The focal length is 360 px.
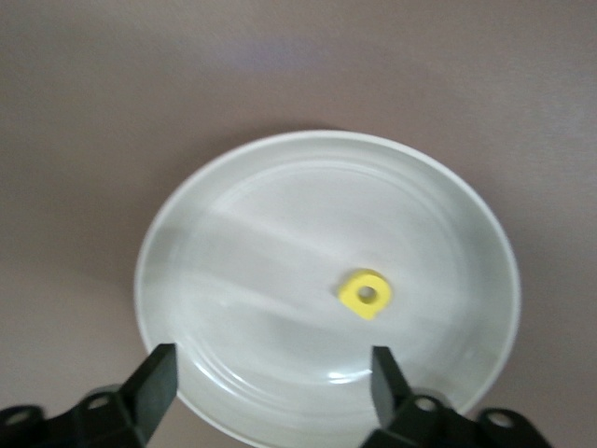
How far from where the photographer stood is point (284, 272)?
7.96 inches

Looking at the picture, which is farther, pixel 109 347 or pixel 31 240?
pixel 109 347

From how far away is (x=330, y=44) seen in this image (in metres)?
0.17

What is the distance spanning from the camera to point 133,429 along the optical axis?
9.1 centimetres

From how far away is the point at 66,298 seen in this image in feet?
0.73

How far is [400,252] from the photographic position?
0.637ft

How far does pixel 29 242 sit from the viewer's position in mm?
211

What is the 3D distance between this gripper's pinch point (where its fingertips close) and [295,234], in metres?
0.06

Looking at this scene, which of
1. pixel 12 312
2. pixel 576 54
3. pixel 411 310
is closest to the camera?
pixel 576 54

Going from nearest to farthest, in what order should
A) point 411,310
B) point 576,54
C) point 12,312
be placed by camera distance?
1. point 576,54
2. point 411,310
3. point 12,312

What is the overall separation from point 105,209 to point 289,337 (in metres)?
0.13

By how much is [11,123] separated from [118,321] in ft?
0.41

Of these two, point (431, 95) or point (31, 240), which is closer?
point (431, 95)

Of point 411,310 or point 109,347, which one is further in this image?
point 109,347

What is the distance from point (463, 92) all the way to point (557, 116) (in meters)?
0.05

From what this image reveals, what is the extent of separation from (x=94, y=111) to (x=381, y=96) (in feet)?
0.47

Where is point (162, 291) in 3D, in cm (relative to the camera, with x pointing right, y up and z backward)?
(-7.5, -3.6, -19.6)

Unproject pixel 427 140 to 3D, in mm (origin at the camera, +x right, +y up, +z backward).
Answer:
(63, 42, -179)

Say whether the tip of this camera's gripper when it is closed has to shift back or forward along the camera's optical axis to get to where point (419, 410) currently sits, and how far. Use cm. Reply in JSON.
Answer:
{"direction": "back", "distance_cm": 6.0}

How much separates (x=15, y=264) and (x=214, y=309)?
125 millimetres

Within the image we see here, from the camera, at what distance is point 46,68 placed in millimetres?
177

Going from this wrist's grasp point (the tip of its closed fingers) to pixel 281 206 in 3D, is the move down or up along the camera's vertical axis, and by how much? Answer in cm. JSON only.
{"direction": "up", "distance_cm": 6.9}

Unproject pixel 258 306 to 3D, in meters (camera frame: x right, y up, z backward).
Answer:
(-0.024, -0.047, -0.210)

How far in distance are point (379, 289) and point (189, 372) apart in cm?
12.2

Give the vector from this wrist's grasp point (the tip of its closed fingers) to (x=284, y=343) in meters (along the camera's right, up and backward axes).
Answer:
(0.001, -0.011, -0.055)

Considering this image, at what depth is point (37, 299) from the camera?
0.22 m

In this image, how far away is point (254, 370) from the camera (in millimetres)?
225
